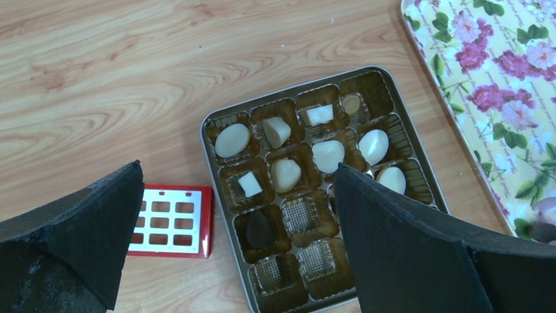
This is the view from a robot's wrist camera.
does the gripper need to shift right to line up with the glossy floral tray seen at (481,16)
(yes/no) Yes.
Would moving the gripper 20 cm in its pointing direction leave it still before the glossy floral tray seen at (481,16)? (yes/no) Yes.
